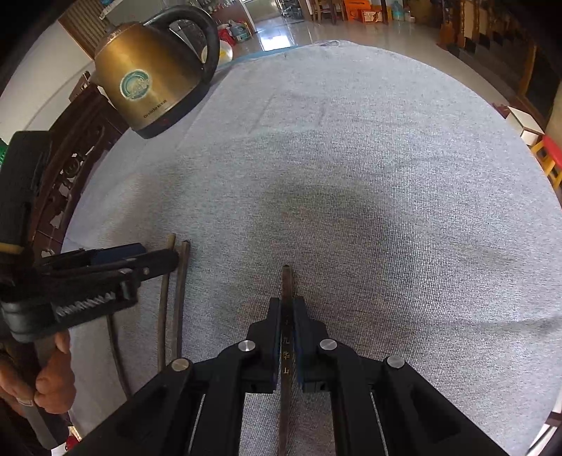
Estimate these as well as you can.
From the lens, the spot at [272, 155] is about 172 mm away.
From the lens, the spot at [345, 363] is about 67 mm away.
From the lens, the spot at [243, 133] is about 195 mm away.
